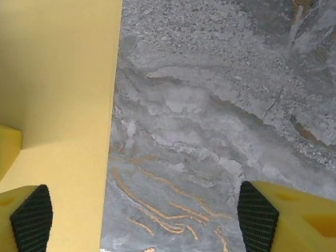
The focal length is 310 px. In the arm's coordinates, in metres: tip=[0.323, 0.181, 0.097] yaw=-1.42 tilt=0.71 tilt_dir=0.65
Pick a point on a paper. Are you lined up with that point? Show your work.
Paper: pixel (61, 89)
Spot straight below the gripper: (203, 168)
Error right in the picture: about -0.093 m
Error up in the picture: about 0.049 m
Picture right, in the arm's axes = (cos(yaw), sin(yaw)) = (cos(-1.42), sin(-1.42)) = (0.150, -0.989)
Picture up, in the arm's axes = (-sin(yaw), cos(yaw)) = (0.989, 0.150)
Move = error right * picture right + error up * picture up = -0.093 * (0.150, -0.989) + 0.049 * (0.989, 0.150) = (0.035, 0.099) m
Goal = tip + move = (0.323, 0.181) + (0.035, 0.099) = (0.358, 0.280) m
Distance to move = sqrt(0.035^2 + 0.099^2) = 0.105 m
Lined up (within 0.02 m)? 0.105 >= 0.02, so no
